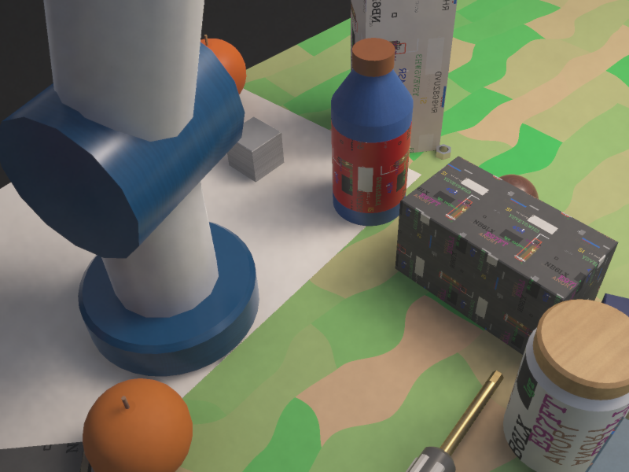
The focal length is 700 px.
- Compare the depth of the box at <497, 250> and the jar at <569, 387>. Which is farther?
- The box
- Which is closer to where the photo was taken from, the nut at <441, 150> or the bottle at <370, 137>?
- The bottle
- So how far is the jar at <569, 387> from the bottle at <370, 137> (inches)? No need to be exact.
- ~9 inches
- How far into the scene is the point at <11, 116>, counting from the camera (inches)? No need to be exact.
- ~14 inches
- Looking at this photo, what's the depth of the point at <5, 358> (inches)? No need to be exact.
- ~20 inches
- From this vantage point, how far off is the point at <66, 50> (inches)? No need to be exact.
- ~13 inches
